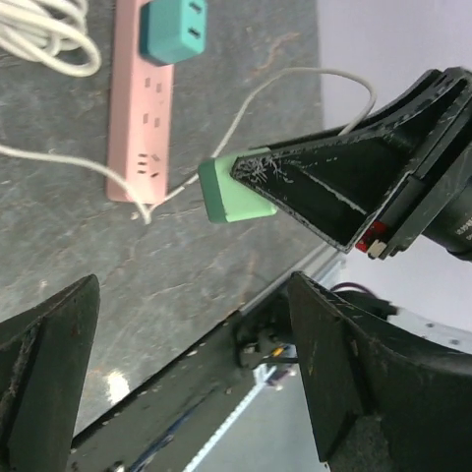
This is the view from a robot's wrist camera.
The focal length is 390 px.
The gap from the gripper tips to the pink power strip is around 20 cm.
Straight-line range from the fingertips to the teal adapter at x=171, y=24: 20 cm.
